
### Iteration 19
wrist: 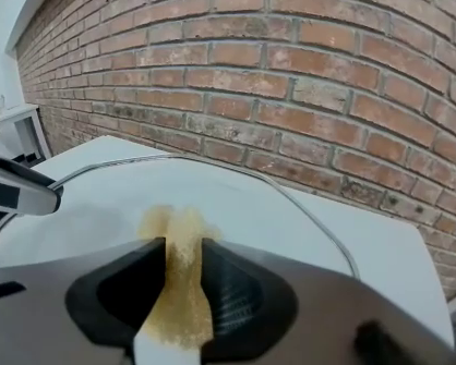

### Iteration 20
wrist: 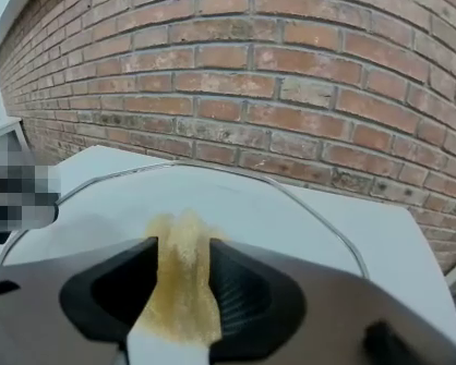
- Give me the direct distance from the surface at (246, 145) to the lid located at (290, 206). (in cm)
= 19.6
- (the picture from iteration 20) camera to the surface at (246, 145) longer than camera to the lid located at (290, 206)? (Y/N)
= Y
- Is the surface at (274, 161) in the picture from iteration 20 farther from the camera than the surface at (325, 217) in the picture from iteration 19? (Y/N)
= Y
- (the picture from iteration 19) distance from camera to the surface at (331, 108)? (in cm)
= 31.1
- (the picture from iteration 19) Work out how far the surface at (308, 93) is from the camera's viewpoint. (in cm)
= 30.8
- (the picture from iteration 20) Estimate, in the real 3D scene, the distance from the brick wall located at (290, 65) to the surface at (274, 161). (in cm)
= 22.1
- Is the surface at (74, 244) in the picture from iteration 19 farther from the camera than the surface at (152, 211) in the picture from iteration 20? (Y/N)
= N
